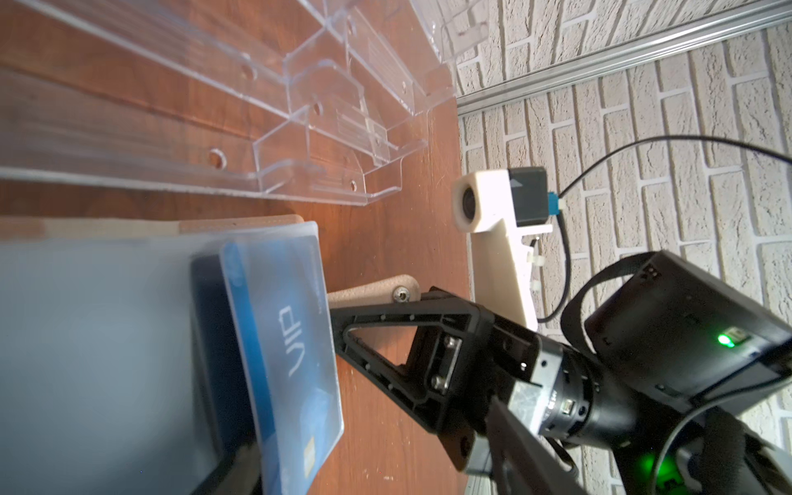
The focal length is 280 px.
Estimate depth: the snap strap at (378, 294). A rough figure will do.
16 centimetres
